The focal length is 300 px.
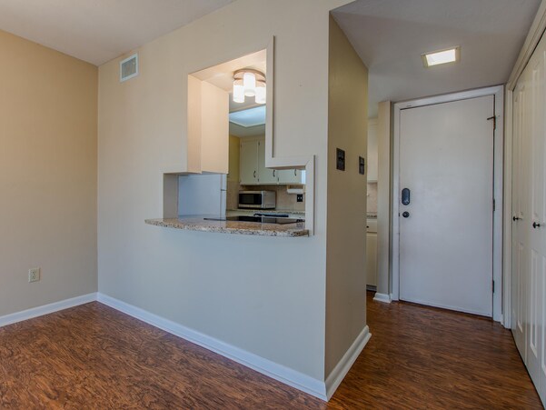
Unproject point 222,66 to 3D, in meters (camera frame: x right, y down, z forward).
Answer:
(-0.37, -0.99, 2.14)

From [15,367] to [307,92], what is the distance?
247 centimetres

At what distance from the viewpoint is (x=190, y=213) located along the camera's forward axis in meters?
2.74

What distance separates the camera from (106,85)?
9.78 ft

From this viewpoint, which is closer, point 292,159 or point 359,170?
point 292,159

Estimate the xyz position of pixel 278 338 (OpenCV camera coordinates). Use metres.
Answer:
(0.03, 0.82, 1.82)

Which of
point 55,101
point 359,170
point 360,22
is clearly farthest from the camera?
point 55,101

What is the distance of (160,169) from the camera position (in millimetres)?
2466

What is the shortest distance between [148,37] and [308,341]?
103 inches

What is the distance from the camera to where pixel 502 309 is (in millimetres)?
2593

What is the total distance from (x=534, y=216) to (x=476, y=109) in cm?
142

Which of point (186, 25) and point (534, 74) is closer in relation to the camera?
point (534, 74)

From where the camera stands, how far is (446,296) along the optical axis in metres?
2.91

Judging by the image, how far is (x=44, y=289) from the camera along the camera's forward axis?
2.74m

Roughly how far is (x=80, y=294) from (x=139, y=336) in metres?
1.14

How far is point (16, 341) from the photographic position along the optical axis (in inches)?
87.3

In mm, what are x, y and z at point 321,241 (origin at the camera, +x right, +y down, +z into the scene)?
(271, 204, 1667)

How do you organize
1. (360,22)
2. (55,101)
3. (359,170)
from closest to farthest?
(360,22)
(359,170)
(55,101)

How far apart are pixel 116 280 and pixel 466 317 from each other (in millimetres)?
3316

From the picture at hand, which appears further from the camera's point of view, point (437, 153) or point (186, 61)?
point (437, 153)

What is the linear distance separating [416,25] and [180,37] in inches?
66.7

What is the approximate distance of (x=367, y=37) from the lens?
1.89 meters

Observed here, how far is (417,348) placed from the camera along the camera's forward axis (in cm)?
215
